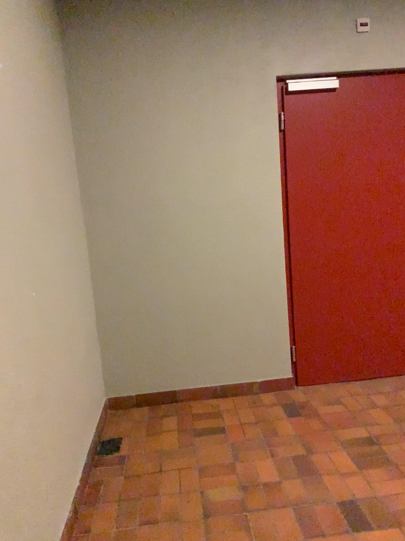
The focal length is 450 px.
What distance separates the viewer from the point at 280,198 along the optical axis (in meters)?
3.09

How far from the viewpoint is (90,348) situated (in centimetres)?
281

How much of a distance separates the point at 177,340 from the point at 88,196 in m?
1.16

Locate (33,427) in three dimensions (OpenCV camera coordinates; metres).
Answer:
(-0.63, 0.61, 1.68)

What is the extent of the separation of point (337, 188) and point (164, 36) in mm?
1533

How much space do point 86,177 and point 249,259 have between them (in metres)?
1.23

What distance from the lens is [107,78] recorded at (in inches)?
114

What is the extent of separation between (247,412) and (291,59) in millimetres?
2357

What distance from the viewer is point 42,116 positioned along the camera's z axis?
215 cm

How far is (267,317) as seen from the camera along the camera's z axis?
319 centimetres

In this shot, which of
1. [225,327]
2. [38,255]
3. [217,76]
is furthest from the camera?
[225,327]

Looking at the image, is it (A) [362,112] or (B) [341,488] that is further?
(A) [362,112]

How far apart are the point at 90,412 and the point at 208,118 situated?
6.56ft

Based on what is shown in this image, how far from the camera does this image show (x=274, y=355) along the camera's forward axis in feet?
10.7

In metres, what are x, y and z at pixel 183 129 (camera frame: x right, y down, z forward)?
(-0.12, -0.90, 2.97)

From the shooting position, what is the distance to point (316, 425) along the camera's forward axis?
2748 millimetres

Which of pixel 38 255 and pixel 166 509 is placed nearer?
pixel 38 255

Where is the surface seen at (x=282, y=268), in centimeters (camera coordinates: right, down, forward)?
(57, 3, 316)

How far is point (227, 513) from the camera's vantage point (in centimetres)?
204

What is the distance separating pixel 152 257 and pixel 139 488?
1.43 metres

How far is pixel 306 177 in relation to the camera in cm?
311

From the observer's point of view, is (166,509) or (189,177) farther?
(189,177)

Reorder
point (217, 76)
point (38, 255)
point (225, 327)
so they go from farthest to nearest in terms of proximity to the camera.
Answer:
point (225, 327) > point (217, 76) > point (38, 255)
